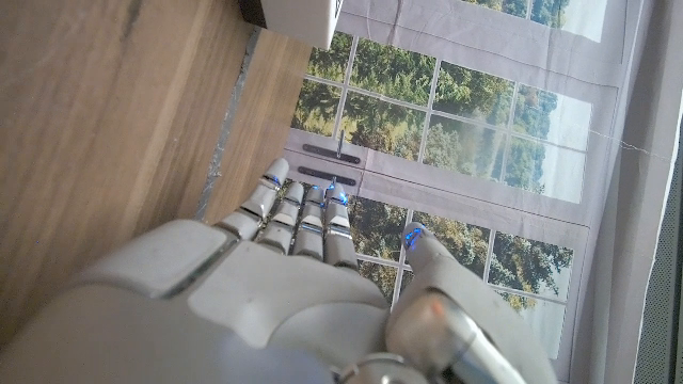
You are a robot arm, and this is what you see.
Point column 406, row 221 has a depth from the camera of 20in.
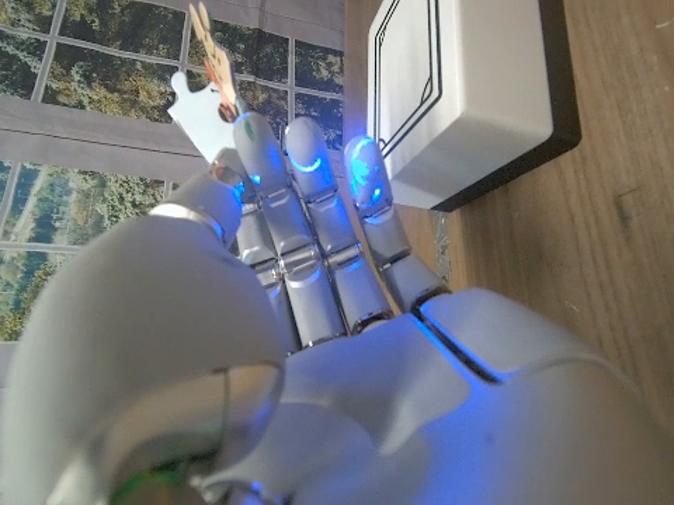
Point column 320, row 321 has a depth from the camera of 4in.
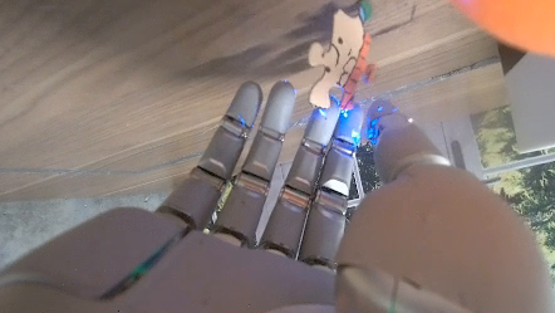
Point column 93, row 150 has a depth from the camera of 12in.
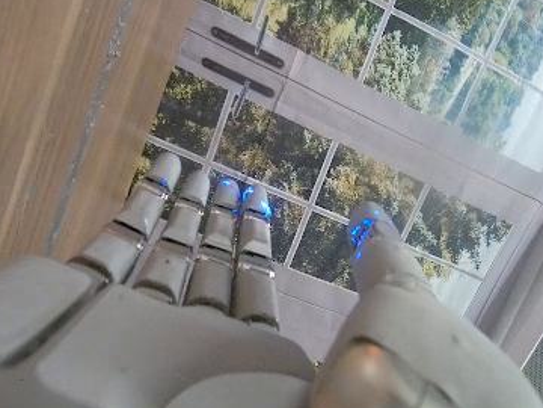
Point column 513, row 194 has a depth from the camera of 26in.
